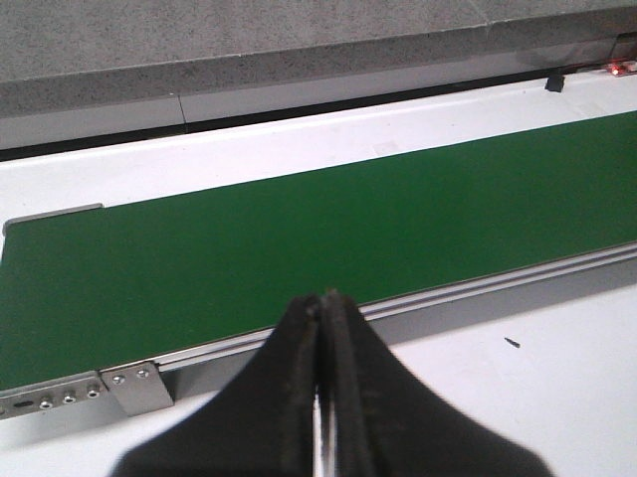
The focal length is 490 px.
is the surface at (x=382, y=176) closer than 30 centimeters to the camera No.
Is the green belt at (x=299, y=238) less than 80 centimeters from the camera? Yes.
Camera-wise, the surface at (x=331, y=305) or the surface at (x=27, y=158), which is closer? The surface at (x=331, y=305).
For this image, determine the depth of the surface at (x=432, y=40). 57.3 centimeters.
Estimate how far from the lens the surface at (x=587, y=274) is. 46.0 centimeters.
